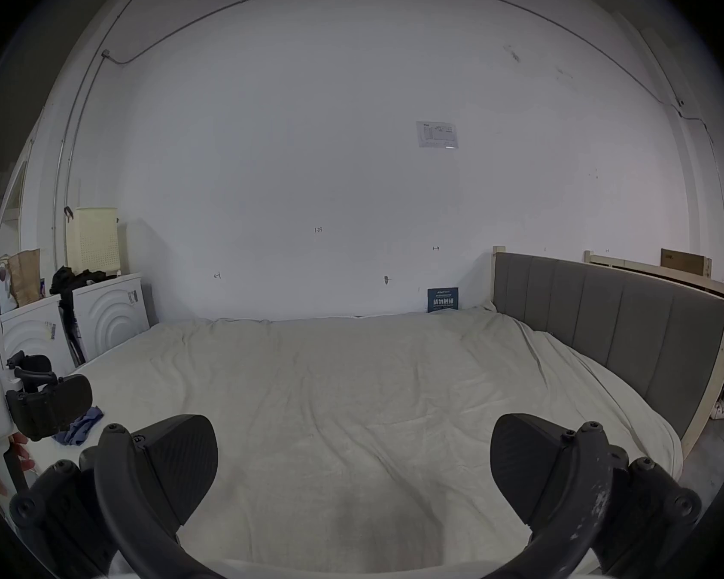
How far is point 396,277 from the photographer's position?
1.272 m

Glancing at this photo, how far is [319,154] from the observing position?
115.9cm

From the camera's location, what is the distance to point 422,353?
75.6cm

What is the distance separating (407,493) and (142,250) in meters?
1.993

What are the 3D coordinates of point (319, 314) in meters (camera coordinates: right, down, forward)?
(-0.233, 0.138, 1.309)

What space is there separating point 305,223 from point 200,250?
0.691m

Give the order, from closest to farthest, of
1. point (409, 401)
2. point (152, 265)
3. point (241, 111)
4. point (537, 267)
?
1. point (409, 401)
2. point (537, 267)
3. point (241, 111)
4. point (152, 265)

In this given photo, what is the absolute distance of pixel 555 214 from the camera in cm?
118.4

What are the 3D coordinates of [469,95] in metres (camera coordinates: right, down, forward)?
(0.643, -1.160, 1.063)

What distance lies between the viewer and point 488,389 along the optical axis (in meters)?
0.524

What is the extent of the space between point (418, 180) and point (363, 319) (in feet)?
2.528

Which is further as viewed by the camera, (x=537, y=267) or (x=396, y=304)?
(x=396, y=304)

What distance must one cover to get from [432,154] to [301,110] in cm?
76.3

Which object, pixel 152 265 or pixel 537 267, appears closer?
pixel 537 267

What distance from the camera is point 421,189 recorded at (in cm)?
118.8

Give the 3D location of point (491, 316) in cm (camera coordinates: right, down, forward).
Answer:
(59.5, 12.3, 102.1)

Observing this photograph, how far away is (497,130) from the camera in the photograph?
110.2cm

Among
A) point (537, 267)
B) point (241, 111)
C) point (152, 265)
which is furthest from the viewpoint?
point (152, 265)

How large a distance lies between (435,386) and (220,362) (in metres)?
0.693

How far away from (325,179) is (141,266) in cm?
145.4

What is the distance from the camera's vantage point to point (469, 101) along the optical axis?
3.519 feet

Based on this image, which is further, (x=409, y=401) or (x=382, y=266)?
(x=382, y=266)

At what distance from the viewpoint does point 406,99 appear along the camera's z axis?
108.5 cm
